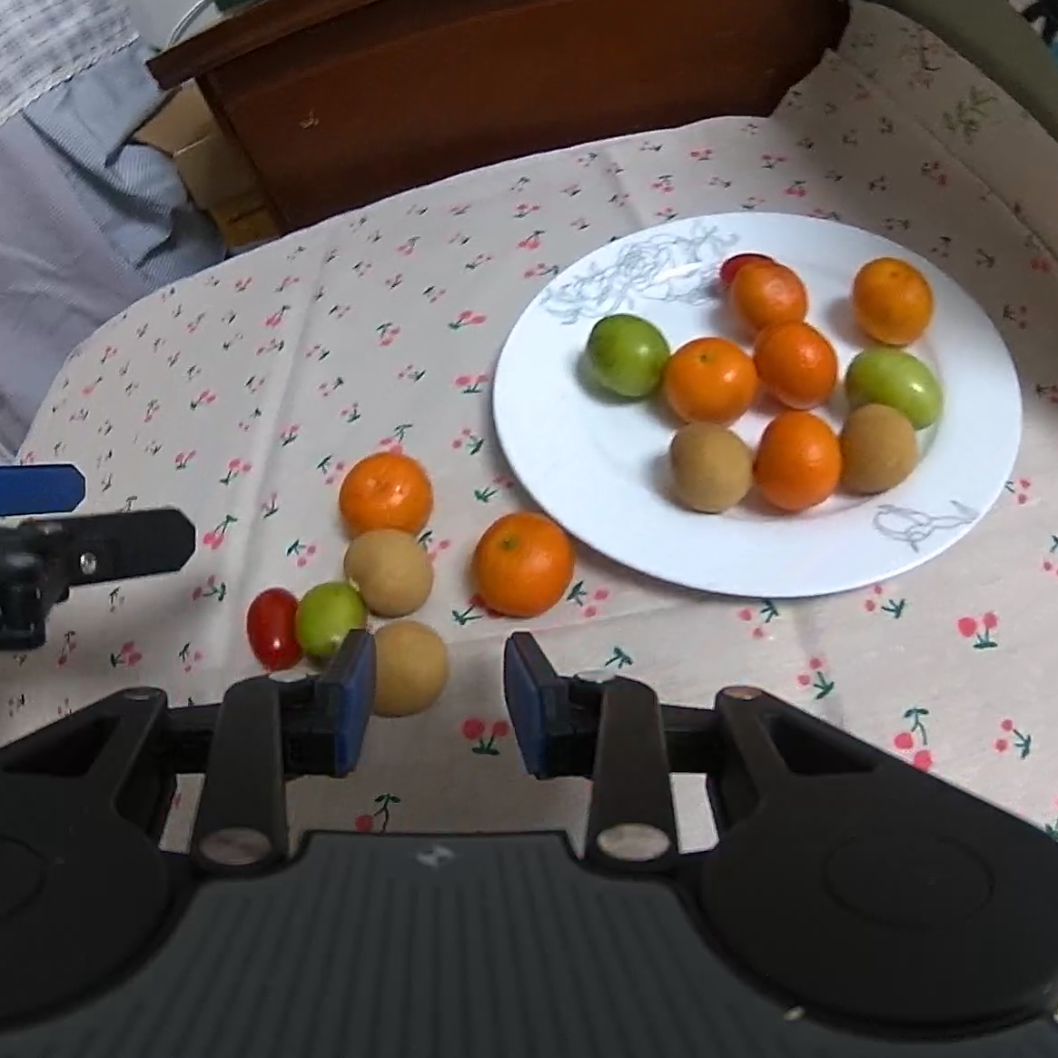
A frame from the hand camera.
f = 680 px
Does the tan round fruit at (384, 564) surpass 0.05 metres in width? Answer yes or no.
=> no
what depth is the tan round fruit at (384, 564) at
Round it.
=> 0.21 metres
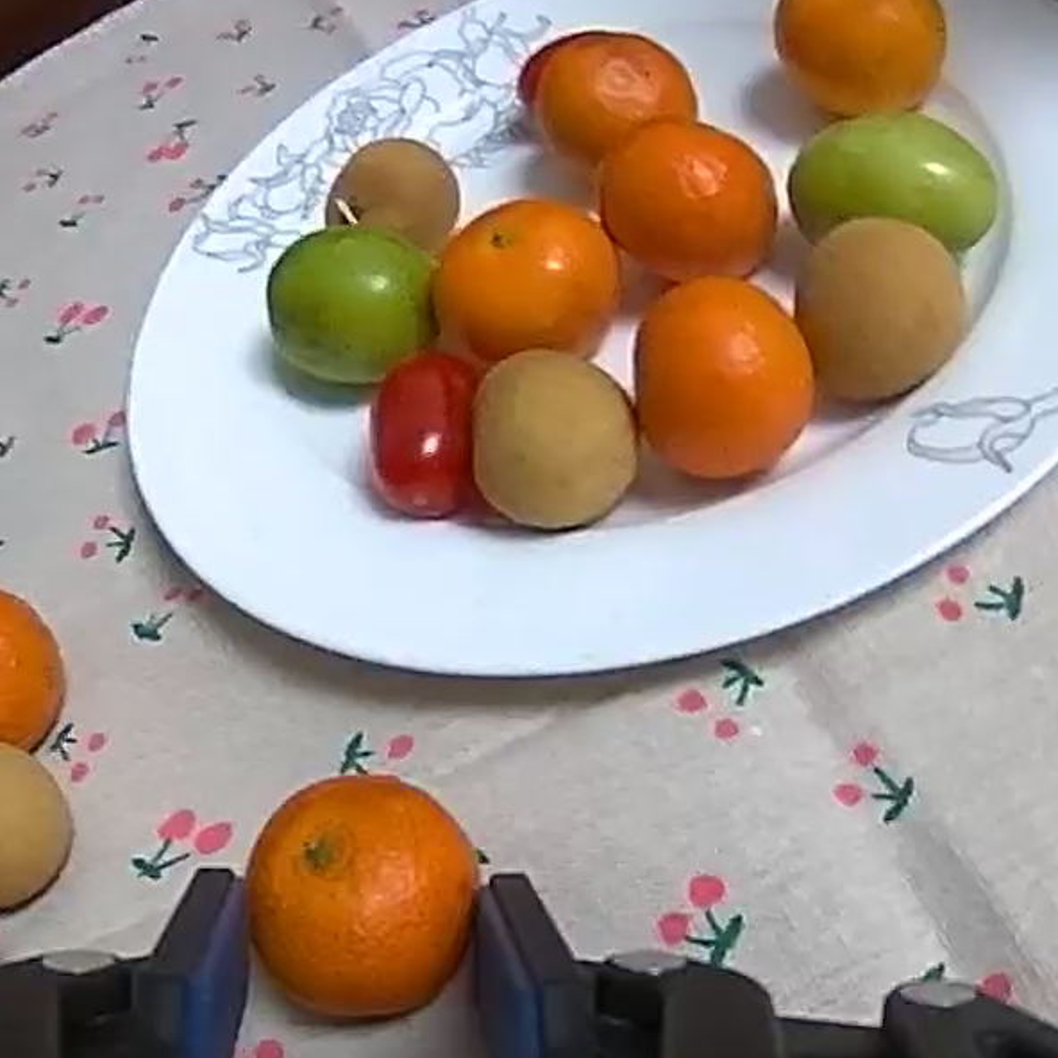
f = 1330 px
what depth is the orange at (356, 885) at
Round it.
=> 0.14 metres
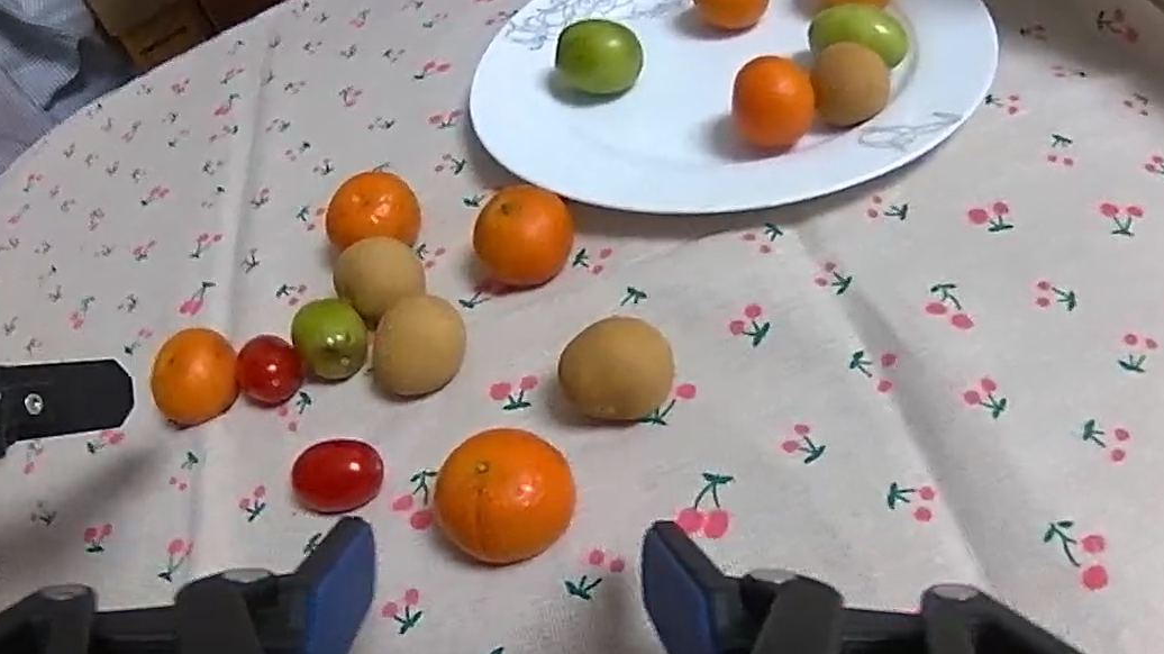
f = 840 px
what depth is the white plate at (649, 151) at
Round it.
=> 0.28 metres
